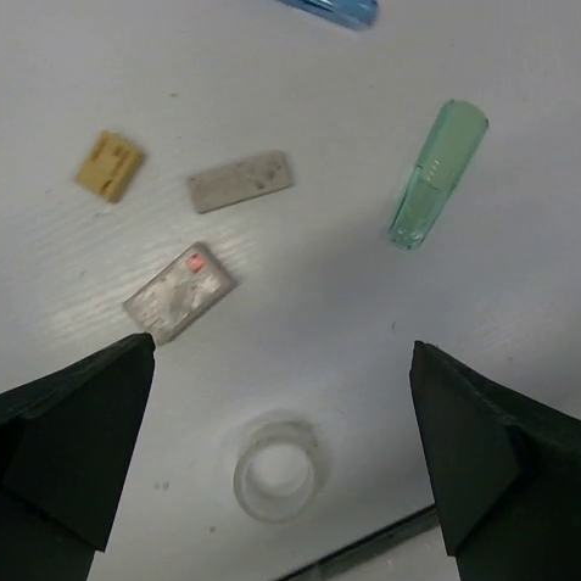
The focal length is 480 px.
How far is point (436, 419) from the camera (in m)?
0.120
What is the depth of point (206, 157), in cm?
26.4
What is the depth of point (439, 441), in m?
0.118
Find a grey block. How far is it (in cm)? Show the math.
Location: (239, 179)
Edge pixels: (190, 196), (289, 165)
Size in the image = √((289 − 190)² + (196 − 165)²) = 104 px
Real size ≈ 5.5 cm
Depth = focal length × real size / size in the image = 480 × 5.5 / 104 = 25.4 cm
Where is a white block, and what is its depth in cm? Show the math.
Location: (179, 292)
Edge pixels: (160, 271), (198, 316)
Size in the image = √((198 − 160)² + (316 − 271)²) = 59 px
Real size ≈ 3.1 cm
Depth = focal length × real size / size in the image = 480 × 3.1 / 59 = 25.2 cm
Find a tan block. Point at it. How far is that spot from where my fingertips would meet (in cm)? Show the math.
Where the fingertips would meet: pixel (278, 350), depth ≈ 14.9 cm
Tan block: pixel (110, 165), depth ≈ 25.0 cm
Ahead = object depth − fingertip depth = 25.0 − 14.9 = 10.1 cm
Right of the fingertips ≈ -9.3 cm
Down from the fingertips ≈ -8.6 cm
Distance = √(ahead² + right² + down²) = √(10.1² + (-9.3)² + (-8.6)²) = 16.2 cm
